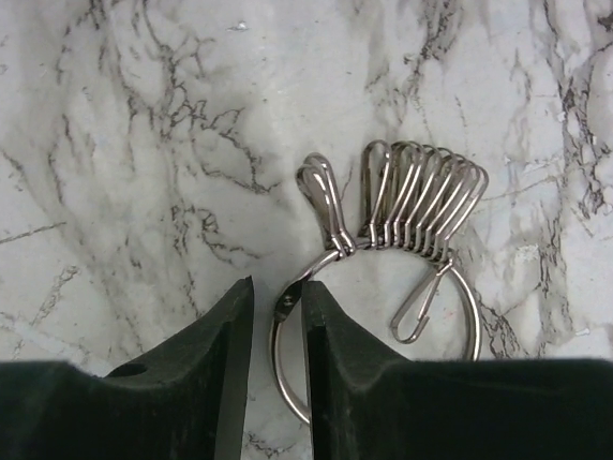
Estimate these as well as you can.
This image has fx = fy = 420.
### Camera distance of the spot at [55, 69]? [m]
0.135 meters

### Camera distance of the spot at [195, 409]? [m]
0.063 meters

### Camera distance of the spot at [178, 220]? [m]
0.147 meters

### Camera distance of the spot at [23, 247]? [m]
0.140 meters

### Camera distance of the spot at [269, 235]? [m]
0.152 meters

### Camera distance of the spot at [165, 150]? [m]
0.143 meters

